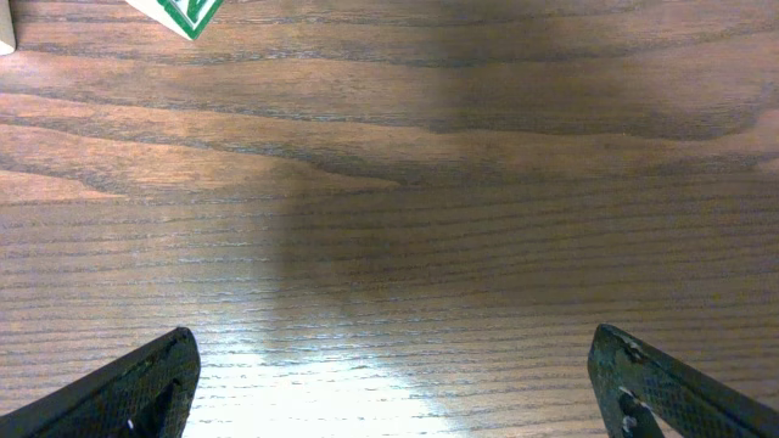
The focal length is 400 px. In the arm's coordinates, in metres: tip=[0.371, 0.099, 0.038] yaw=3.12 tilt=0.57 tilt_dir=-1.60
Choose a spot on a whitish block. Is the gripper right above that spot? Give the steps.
Whitish block: at (188, 17)
Going straight down, the gripper lands at: (384, 332)
Gap right in the image ≈ -0.075 m
Gap up in the image ≈ 0.115 m
Image right, in the arm's axes = (cos(yaw), sin(yaw)) = (cos(3.12), sin(3.12)) = (-1.000, 0.022)
Image up, in the arm's axes = (-sin(yaw), cos(yaw)) = (-0.022, -1.000)
Move = gap right * image right + gap up * image up = -0.075 * (-1.000, 0.022) + 0.115 * (-0.022, -1.000) = (0.072, -0.117) m
Goal = tip + move = (0.371, 0.099) + (0.072, -0.117) = (0.443, -0.018) m
Distance to move = sqrt(0.072^2 + (-0.117)^2) = 0.137 m
Lined up (within 0.02 m)? 0.137 >= 0.02, so no
